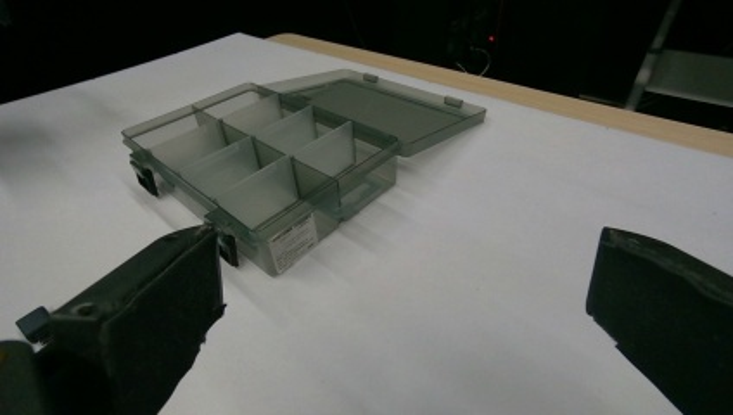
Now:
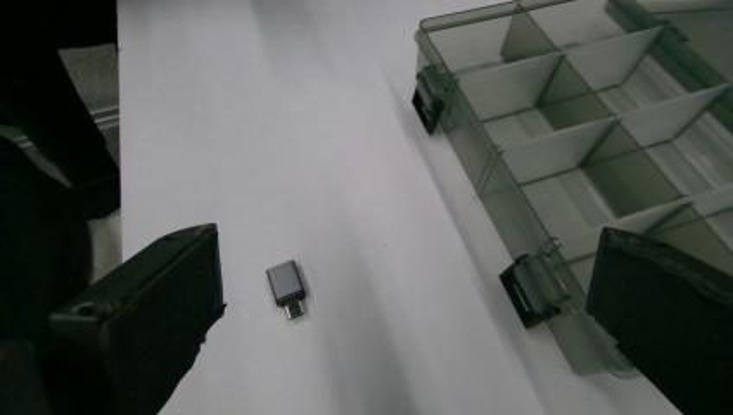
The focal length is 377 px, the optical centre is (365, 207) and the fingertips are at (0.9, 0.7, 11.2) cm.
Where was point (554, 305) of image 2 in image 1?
[229, 242]
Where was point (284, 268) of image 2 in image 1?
[33, 314]
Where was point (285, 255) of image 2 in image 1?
[35, 306]
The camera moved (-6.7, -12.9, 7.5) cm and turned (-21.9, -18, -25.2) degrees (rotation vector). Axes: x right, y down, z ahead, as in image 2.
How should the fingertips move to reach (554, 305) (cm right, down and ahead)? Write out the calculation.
In image 1: (229, 242)
Lens distortion: small
Corrected for the turn = (229, 242) rotated by (21.9, 18, 25.2) degrees = (376, 64)
Disparity in y = 64 - 305 = -241 px
Pixels from centre = 64 - 207 = -143 px
Depth = (focal length × move down - pixels from centre × move ahead) / disparity = (377 × (-12.9) - (-143) × 7.5) / (-241) = (-4863.3 - (-1072.5)) / (-241) = -3790.8 / (-241) = 15.7 cm
Right of the camera = (x - centre x) × depth / focal length = (554 - 365) × 15.7 / 377 = 7.9 cm
Down from the camera = (y - centre y) × depth / focal length = (305 - 207) × 15.7 / 377 = 4.1 cm
From the fingertips = (right, down, depth) - fingertips = (7.9, 4.1, 15.7) - (0.9, 0.7, 11.2) = (7.0, 3.4, 4.5) cm
Is that point where the fingertips would close? no
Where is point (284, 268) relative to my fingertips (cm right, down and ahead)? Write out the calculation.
In image 1: (33, 314)
Lens distortion: small
Corrected for the turn = (33, 314) rotated by (21.9, 18, 25.2) degrees = (211, 60)
Disparity in y = 60 - 268 = -208 px
Pixels from centre = 60 - 207 = -147 px
Depth = (focal length × move down - pixels from centre × move ahead) / disparity = (377 × (-12.9) - (-147) × 7.5) / (-208) = (-4863.3 - (-1102.5)) / (-208) = -3760.8 / (-208) = 18.1 cm
Right of the camera = (x - centre x) × depth / focal length = (284 - 365) × 18.1 / 377 = -3.9 cm
Down from the camera = (y - centre y) × depth / focal length = (268 - 207) × 18.1 / 377 = 2.9 cm
From the fingertips = (right, down, depth) - fingertips = (-3.9, 2.9, 18.1) - (0.9, 0.7, 11.2) = (-4.8, 2.2, 6.9) cm
Is that point where the fingertips would close? no
